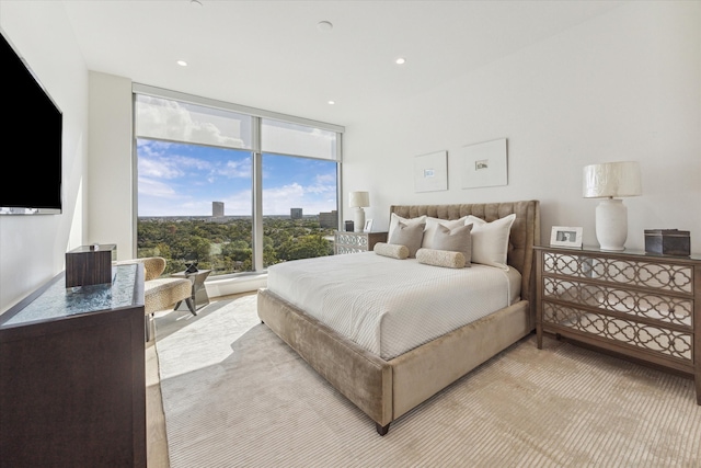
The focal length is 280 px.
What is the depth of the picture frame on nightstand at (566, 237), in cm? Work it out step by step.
Opposite edges: (550, 235), (582, 237)
Physical size ≈ 28.7 cm
Size in pixels = √((582 - 550)² + (237 - 235)²) = 32 px
Depth = focal length · physical size / size in pixels = 280 · 28.7 / 32 = 251.1 cm
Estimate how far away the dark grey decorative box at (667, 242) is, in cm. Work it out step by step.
Opposite edges: (644, 242), (690, 242)
Physical size ≈ 31.5 cm
Size in pixels = 690 - 644 = 46 px
Depth = focal length · physical size / size in pixels = 280 · 31.5 / 46 = 191.7 cm
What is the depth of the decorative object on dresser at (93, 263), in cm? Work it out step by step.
Opposite edges: (64, 257), (114, 257)
Physical size ≈ 27.3 cm
Size in pixels = 114 - 64 = 50 px
Depth = focal length · physical size / size in pixels = 280 · 27.3 / 50 = 152.9 cm
